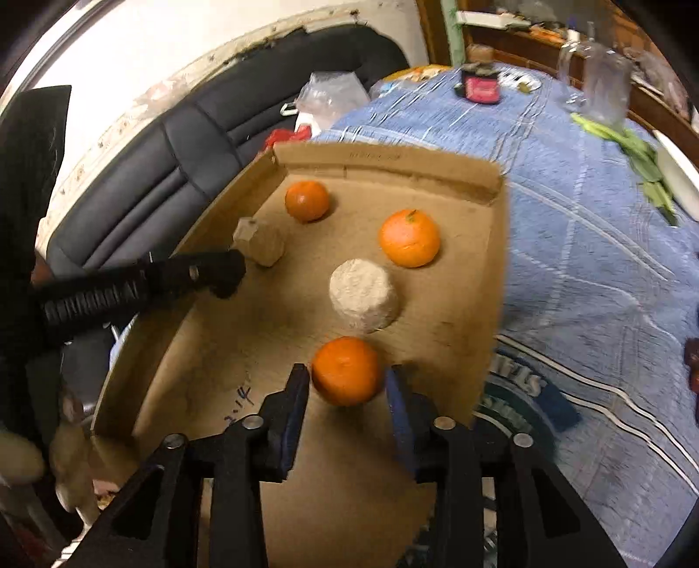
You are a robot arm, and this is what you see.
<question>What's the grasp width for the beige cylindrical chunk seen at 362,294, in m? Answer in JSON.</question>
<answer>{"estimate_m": 0.030}</answer>
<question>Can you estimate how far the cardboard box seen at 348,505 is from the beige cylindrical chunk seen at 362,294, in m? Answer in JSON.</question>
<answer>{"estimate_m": 0.108}</answer>
